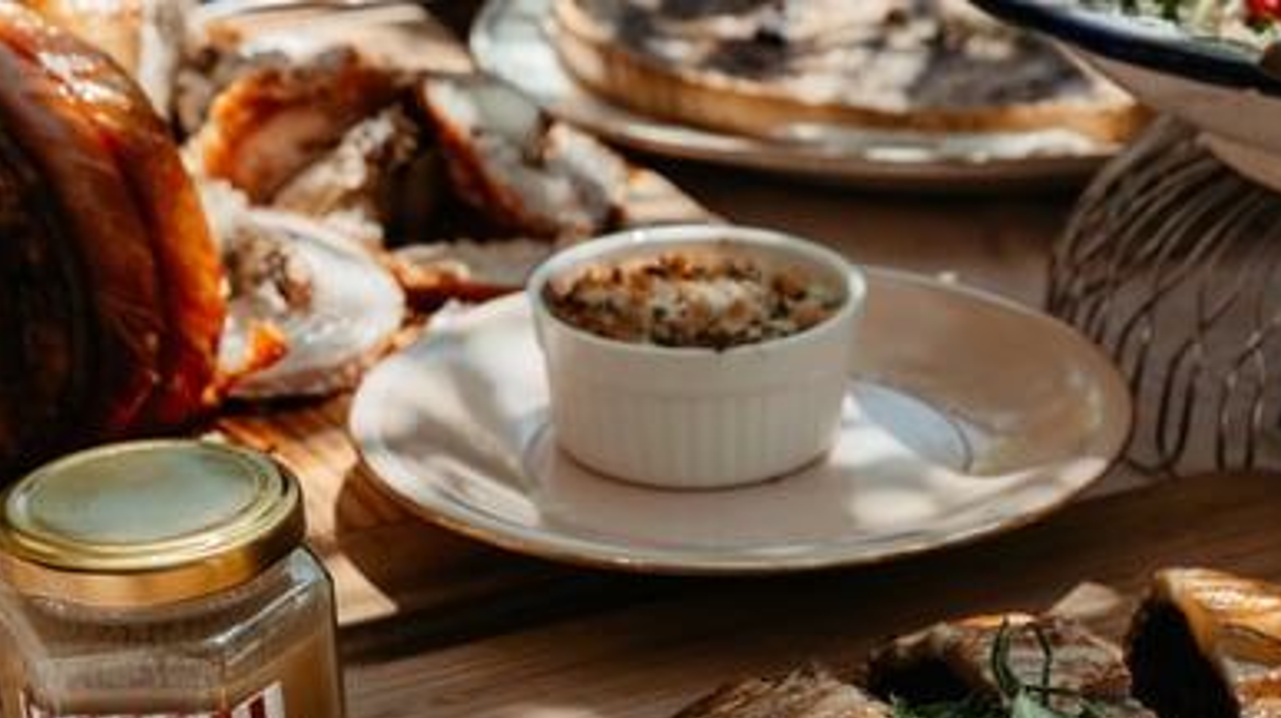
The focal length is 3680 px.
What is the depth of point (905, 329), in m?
1.081
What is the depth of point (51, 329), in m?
0.987
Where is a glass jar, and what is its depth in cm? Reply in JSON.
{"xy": [173, 693], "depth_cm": 76.3}
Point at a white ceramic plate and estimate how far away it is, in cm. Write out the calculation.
Pixel: (875, 494)
Endpoints: (365, 461), (1127, 421)
Apparent size = √((1127 - 365)² + (461 - 421)²) = 763 px
Physical size ≈ 20.8 cm
Depth = focal length × physical size / apparent size = 3680 × 20.8 / 763 = 100.3 cm
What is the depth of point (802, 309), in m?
0.994
